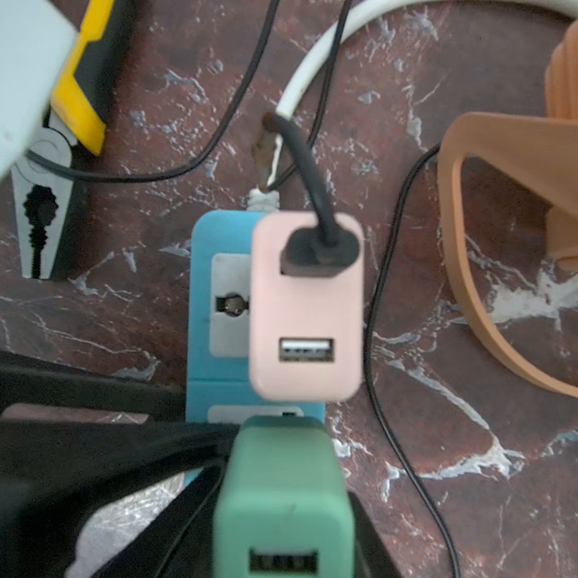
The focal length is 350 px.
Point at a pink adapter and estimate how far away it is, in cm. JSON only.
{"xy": [304, 310], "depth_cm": 7.9}
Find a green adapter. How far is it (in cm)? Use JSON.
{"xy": [283, 526], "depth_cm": 6.3}
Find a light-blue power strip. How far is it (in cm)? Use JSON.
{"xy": [223, 399], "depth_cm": 12.3}
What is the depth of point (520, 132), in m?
0.106
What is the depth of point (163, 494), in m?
0.152
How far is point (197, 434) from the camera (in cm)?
9.8
